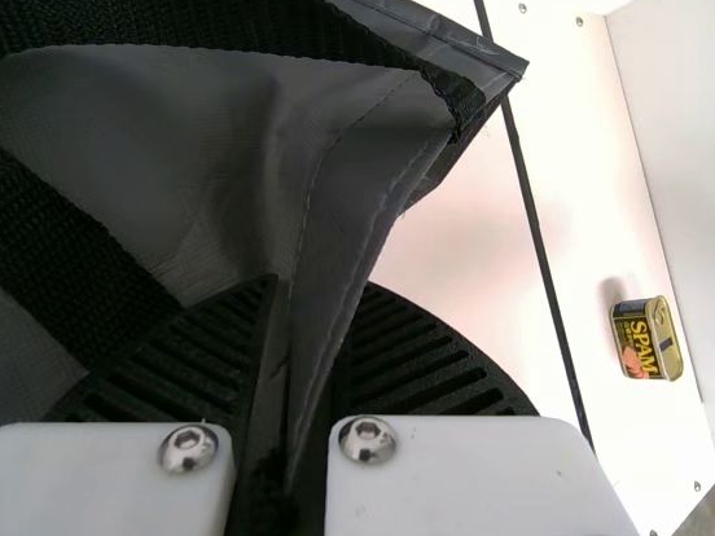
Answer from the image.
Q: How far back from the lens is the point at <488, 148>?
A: Somewhere near 54.1 cm.
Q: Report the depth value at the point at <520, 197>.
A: Depth: 56.3 cm.
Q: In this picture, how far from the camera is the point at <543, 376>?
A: Roughly 54.6 cm from the viewpoint.
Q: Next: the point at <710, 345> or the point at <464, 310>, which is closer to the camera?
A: I'd say the point at <464, 310>.
